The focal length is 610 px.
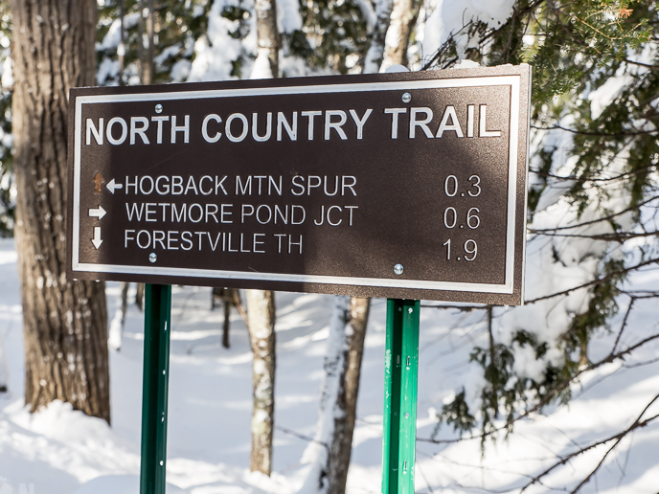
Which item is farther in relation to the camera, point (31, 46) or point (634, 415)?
point (634, 415)

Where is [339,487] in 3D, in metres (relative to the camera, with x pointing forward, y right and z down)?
(5.14, 0.08, 2.01)

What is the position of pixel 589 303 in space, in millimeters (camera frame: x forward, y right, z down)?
(4087, 1701, 366)

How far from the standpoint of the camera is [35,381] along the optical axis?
4.37 metres

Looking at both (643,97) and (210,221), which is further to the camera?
(643,97)

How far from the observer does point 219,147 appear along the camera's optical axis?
6.80 ft

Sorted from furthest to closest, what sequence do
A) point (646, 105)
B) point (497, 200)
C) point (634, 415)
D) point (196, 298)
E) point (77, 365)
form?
point (196, 298), point (634, 415), point (77, 365), point (646, 105), point (497, 200)

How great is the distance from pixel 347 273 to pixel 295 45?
812cm

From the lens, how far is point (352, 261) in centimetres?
193

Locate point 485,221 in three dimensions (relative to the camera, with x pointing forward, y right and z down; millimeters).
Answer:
(1830, 459, -75)

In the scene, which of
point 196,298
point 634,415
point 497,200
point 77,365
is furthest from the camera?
point 196,298

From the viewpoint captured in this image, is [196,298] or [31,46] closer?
[31,46]

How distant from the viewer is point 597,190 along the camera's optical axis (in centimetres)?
407

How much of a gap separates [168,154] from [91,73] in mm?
2647

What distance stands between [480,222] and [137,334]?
507 inches

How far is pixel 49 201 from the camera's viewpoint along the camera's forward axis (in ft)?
14.0

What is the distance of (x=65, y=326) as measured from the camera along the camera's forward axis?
431 centimetres

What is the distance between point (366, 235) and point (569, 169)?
2706mm

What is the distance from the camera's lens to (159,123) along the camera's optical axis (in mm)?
2129

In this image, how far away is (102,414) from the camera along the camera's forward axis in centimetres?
448

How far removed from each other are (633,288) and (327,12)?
7.79 m

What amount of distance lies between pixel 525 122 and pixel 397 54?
118 inches

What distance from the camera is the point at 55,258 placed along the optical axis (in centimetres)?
428
